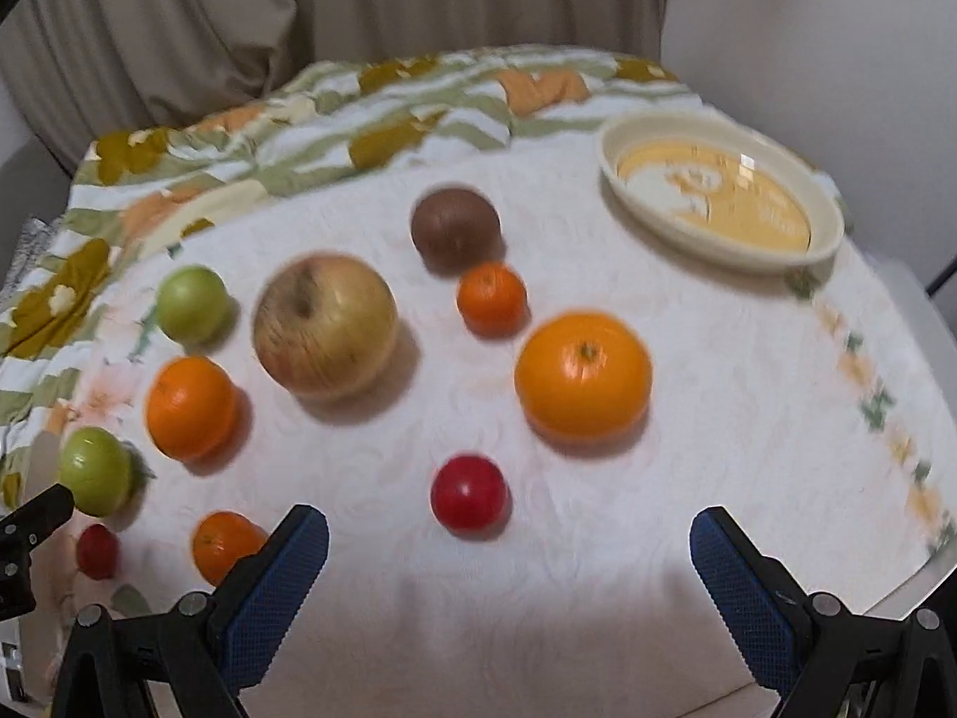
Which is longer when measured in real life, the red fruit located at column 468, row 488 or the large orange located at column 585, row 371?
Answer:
the large orange
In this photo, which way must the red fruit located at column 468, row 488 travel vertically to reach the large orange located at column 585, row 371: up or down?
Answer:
up
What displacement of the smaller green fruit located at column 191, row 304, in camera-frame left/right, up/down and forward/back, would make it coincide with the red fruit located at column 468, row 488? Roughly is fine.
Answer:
18 centimetres to the right, then 9 centimetres down, then 4 centimetres back
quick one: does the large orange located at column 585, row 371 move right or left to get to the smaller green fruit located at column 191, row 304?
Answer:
left
